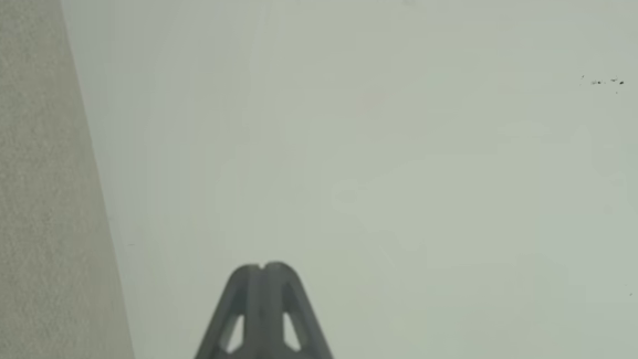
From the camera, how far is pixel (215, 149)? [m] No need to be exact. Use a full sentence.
In camera coordinates, pixel (215, 149) has a depth of 0.61 metres.
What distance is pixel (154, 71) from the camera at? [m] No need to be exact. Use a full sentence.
Measured from the camera, pixel (154, 71) is 0.56 metres away.
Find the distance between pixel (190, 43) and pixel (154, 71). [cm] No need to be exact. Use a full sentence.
Pixel (154, 71) lies at a distance from pixel (190, 43) of about 5 centimetres.
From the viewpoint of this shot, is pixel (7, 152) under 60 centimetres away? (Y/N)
Y
